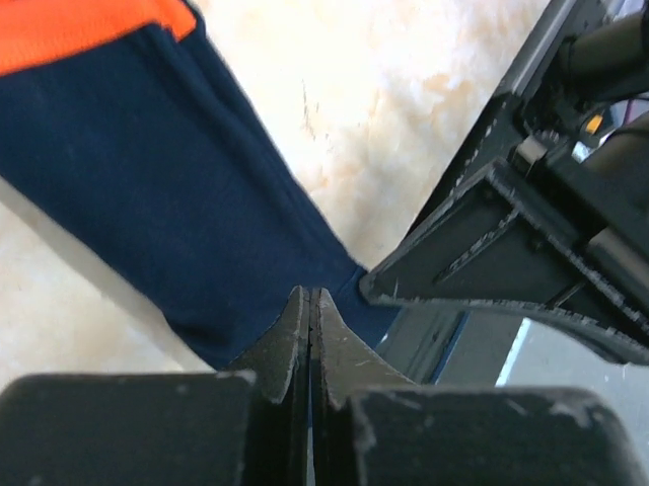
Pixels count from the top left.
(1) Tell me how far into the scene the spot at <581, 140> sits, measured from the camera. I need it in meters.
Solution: 0.380 m
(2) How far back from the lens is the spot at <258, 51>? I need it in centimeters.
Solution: 21.4 cm
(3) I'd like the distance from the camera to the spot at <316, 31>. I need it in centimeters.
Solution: 23.6 cm
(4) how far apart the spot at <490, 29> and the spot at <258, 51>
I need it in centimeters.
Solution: 20.7 cm
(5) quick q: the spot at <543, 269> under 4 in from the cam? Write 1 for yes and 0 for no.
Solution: 0
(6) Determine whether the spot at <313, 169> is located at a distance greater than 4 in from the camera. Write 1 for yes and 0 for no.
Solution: 1
